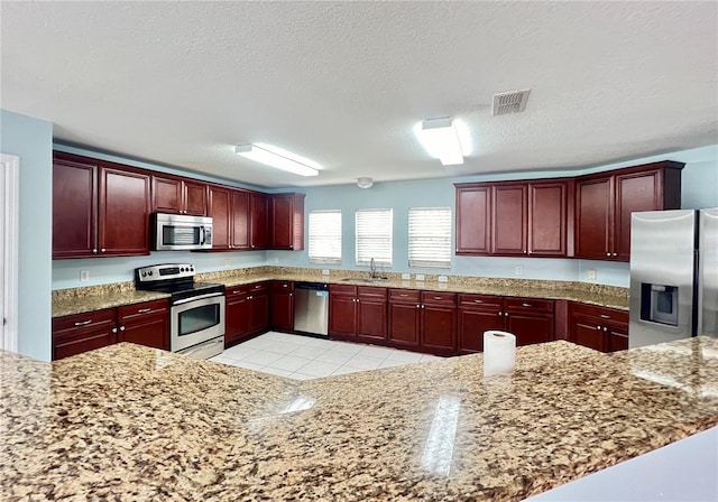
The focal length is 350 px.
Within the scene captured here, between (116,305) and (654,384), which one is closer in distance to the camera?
(654,384)

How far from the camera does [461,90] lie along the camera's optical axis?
6.82 feet

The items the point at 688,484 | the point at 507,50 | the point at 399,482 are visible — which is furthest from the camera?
the point at 507,50

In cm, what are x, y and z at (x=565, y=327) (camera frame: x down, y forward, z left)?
(88, 396, -238)

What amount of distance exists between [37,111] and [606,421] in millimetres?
3591

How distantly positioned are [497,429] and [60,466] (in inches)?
31.9

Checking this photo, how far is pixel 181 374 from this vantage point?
129cm

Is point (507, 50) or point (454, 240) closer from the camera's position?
point (507, 50)

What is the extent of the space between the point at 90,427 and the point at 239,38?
160 cm

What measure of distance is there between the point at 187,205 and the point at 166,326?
159 centimetres

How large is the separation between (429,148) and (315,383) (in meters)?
2.61

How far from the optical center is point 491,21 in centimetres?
145

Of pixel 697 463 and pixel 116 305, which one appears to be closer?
pixel 697 463

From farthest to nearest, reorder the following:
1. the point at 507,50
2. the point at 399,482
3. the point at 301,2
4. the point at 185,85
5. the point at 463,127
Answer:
the point at 463,127 → the point at 185,85 → the point at 507,50 → the point at 301,2 → the point at 399,482

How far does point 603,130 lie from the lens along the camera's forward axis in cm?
282

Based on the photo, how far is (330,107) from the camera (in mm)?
2379

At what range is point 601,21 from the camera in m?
1.44

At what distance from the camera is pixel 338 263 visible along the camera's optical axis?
5.89m

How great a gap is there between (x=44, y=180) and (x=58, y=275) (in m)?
1.31

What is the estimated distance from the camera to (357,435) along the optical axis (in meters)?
0.68

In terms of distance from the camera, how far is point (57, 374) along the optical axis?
115cm

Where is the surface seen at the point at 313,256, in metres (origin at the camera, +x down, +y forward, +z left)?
(0.09, 6.11, 0.80)

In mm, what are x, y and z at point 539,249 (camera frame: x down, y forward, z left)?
(-21, 4379, -2285)
